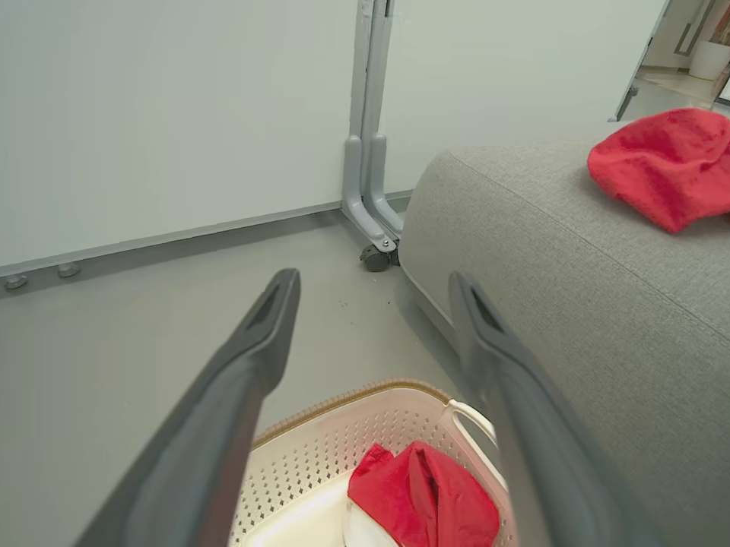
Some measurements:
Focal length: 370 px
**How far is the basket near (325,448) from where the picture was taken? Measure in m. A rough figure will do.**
0.44 m.

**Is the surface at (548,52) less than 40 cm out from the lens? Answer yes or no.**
No.

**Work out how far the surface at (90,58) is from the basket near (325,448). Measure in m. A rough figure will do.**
0.63 m.

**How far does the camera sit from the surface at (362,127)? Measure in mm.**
800 mm.

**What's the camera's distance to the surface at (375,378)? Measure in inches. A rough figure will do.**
24 in.

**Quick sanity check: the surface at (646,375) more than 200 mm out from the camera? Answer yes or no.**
Yes.

